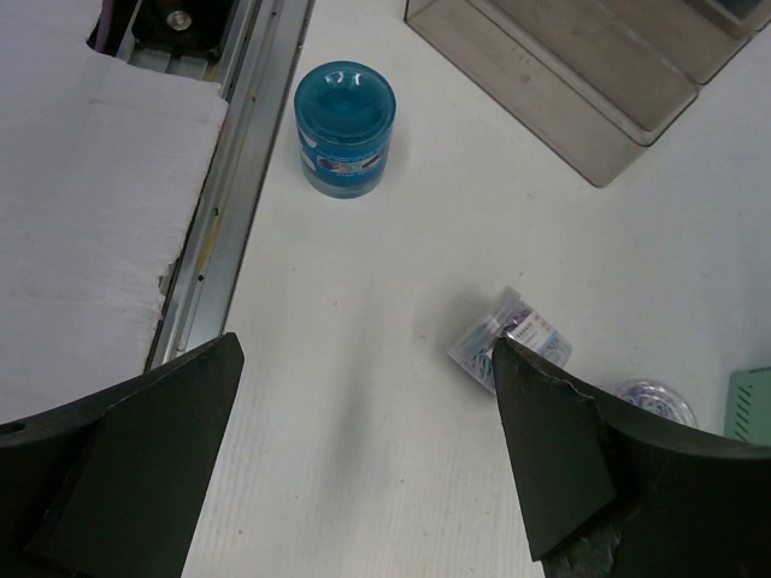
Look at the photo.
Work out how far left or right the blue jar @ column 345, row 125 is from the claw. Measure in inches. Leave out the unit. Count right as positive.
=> -0.8
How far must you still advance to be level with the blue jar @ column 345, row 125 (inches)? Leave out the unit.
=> 7.4
